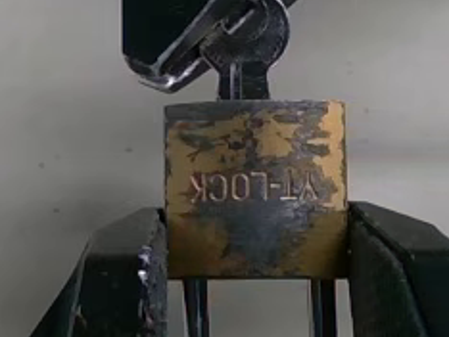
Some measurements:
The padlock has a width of 2 cm.
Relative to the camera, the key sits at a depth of 11 cm.
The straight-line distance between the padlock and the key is 2 cm.
